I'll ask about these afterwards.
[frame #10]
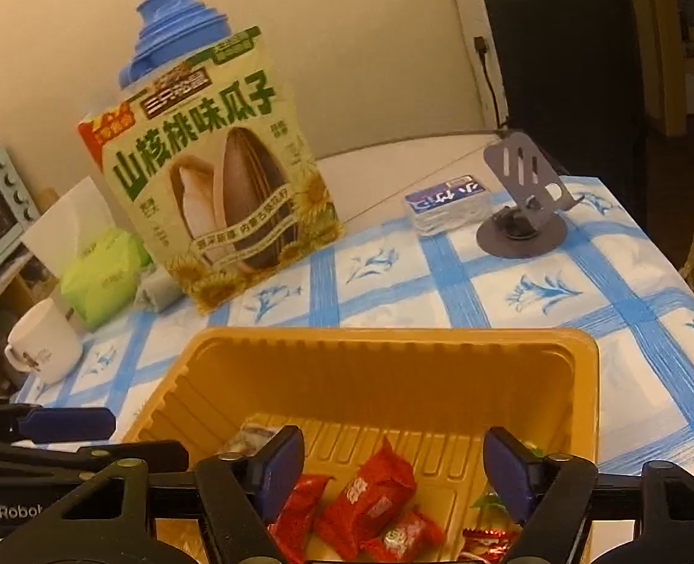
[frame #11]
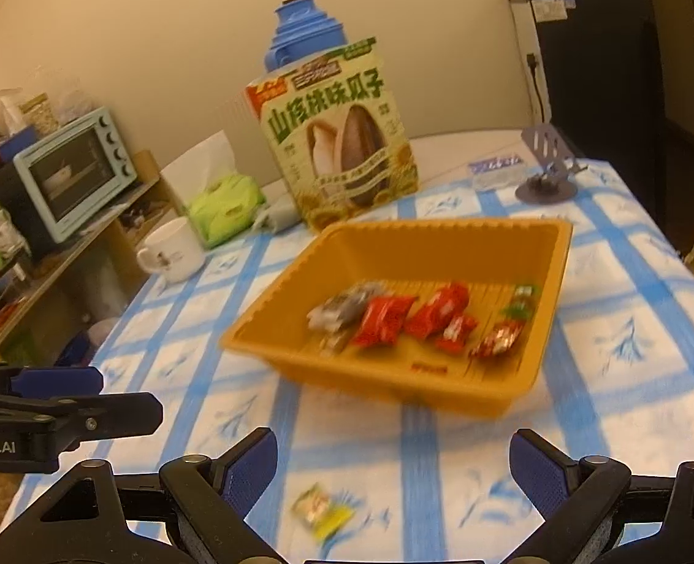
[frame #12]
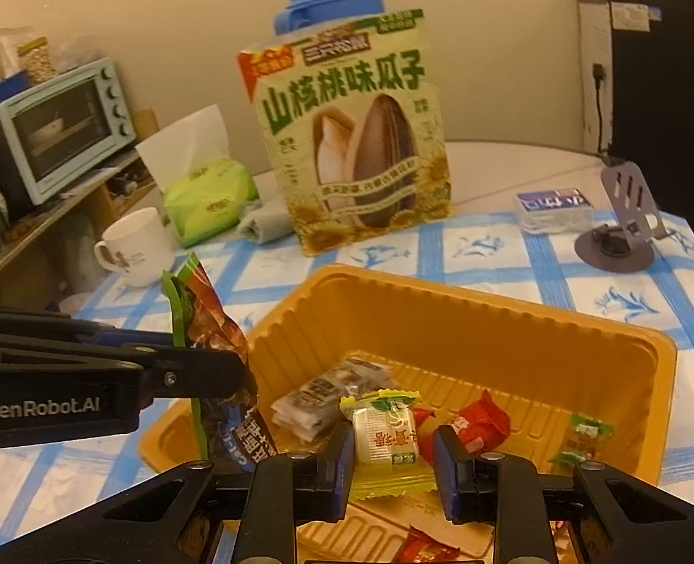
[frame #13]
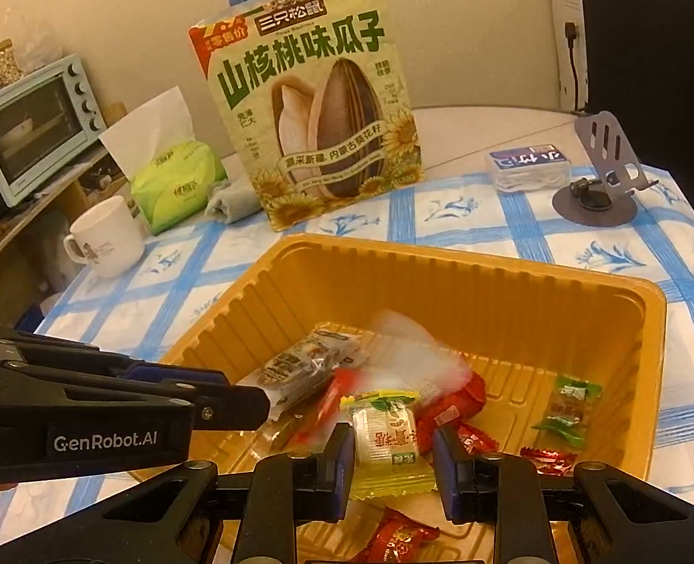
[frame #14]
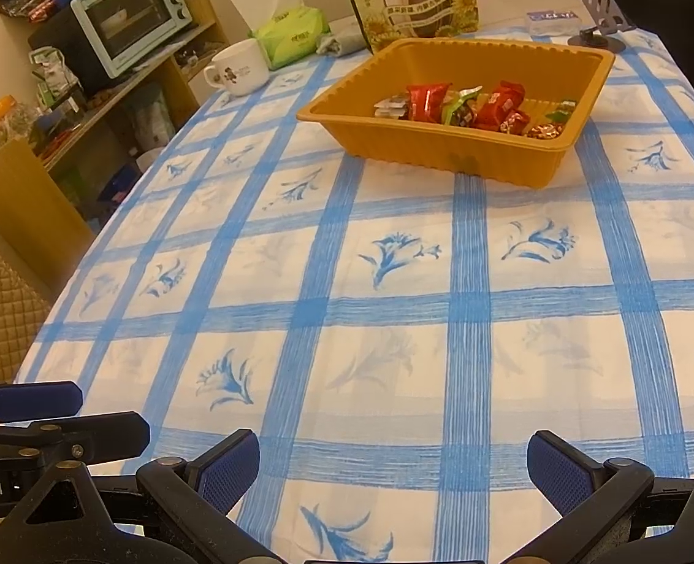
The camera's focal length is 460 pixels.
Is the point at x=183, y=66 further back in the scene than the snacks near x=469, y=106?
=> yes
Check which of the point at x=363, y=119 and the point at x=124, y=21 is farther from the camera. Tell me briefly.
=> The point at x=124, y=21 is further away.
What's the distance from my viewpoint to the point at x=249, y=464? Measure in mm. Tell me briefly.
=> 116 mm or so.
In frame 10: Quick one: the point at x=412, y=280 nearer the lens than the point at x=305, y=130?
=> yes
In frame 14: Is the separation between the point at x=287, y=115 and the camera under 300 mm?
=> no
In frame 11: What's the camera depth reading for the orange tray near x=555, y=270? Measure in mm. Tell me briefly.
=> About 327 mm.
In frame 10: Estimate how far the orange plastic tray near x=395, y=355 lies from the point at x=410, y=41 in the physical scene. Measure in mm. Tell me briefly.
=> Around 943 mm.
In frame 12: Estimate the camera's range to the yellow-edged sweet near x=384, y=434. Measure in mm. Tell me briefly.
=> Depth: 140 mm.
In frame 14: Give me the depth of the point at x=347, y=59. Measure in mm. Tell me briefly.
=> Roughly 708 mm from the viewpoint.
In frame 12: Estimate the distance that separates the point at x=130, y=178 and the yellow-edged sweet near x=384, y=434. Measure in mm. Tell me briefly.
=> Around 1357 mm, point to point.
